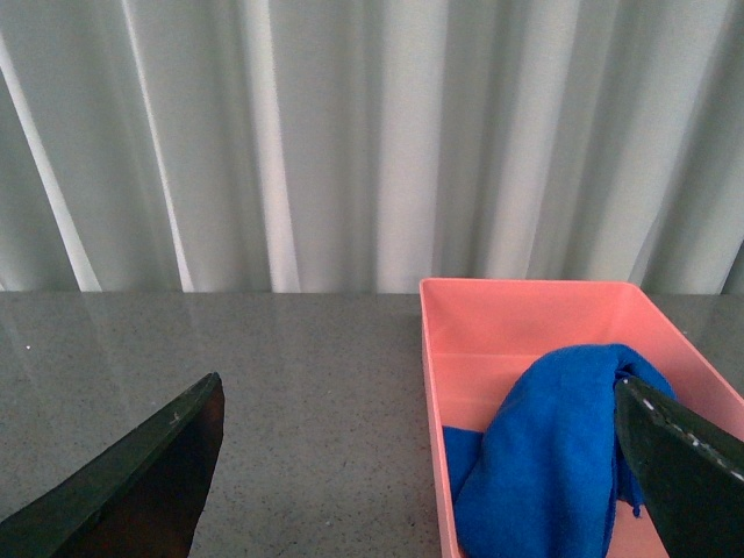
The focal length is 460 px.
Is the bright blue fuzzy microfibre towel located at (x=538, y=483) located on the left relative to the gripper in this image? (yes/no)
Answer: no
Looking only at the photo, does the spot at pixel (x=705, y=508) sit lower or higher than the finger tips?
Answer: lower
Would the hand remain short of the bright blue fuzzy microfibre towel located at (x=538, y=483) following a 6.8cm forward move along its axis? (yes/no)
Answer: yes
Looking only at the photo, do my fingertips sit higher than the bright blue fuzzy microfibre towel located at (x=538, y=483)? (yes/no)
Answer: yes
